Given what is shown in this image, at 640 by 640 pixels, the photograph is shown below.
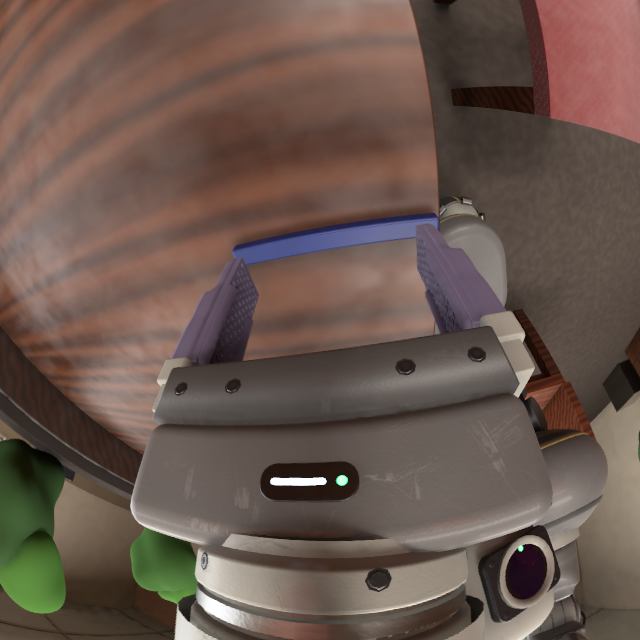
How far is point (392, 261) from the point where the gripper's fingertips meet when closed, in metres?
0.063

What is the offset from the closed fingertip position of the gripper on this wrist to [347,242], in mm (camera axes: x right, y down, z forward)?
(11, -17, 23)

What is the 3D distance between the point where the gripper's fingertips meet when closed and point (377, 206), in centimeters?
5.3

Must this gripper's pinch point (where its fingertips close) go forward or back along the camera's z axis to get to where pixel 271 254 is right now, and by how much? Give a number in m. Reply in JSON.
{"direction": "forward", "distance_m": 0.030}

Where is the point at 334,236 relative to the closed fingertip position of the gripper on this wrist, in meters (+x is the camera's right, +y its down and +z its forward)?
(0.003, -0.020, 0.020)

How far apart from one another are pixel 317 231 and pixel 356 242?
0.085 feet

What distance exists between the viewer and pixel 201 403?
0.216ft

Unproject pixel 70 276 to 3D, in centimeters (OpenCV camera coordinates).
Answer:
(-25.5, -4.4, 20.0)

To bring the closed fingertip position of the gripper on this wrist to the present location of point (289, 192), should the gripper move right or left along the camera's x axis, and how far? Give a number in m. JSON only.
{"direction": "left", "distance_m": 0.025}

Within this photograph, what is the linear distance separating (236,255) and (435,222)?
5.27 inches

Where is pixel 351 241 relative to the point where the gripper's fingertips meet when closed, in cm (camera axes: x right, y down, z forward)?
(1.4, -1.8, 2.2)

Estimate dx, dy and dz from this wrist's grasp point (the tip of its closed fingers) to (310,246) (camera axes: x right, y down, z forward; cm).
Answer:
(-1.2, -1.5, 2.6)

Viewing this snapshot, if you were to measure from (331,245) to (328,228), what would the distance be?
11 mm

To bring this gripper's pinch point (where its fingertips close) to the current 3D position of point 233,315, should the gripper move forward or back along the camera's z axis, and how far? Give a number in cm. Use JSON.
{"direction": "back", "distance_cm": 2.2}

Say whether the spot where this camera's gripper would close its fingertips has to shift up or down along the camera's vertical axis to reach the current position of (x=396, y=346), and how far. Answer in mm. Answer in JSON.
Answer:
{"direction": "down", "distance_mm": 39}

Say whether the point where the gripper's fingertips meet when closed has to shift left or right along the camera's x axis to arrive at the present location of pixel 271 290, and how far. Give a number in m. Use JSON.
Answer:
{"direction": "left", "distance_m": 0.044}

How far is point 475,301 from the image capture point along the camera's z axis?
0.083 metres

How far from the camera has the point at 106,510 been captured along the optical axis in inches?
127.51

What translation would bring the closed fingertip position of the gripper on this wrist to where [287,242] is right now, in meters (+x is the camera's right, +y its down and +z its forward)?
(-0.027, -0.018, 0.024)

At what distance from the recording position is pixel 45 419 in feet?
1.090
